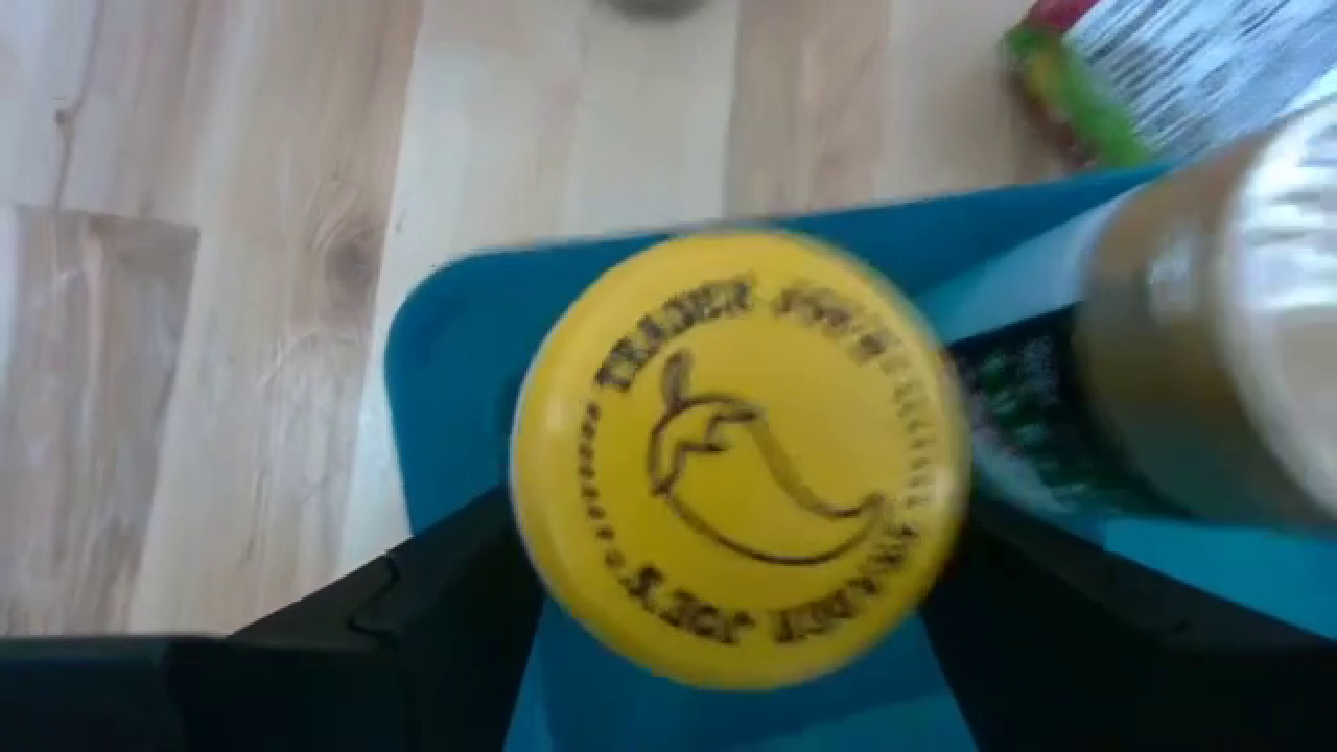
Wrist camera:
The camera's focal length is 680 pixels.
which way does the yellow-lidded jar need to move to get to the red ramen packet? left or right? right
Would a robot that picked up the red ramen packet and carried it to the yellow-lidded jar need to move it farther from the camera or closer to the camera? closer
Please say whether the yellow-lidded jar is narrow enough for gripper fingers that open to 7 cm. yes
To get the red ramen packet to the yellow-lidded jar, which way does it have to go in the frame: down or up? down
